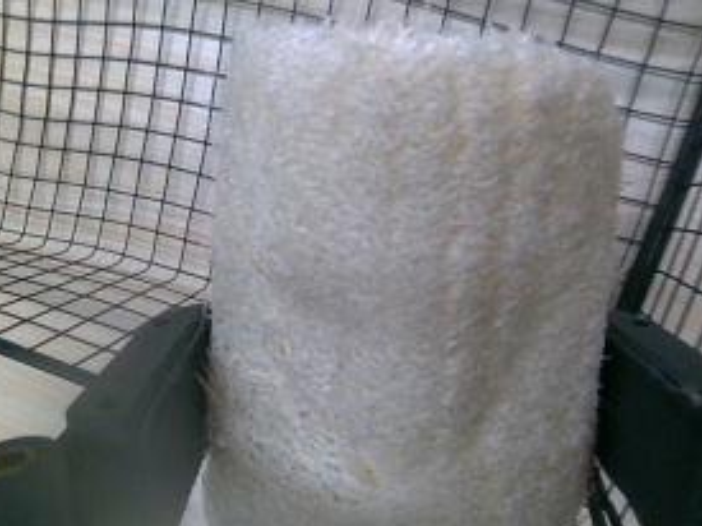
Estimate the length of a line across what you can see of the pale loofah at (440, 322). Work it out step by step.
Physical size ≈ 5.7 cm
Endpoints: (212, 314), (604, 329)
Apparent size = √((604 - 212)² + (329 - 314)²) = 392 px
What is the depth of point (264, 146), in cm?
6.9
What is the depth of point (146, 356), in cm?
8.0
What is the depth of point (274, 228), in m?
0.071
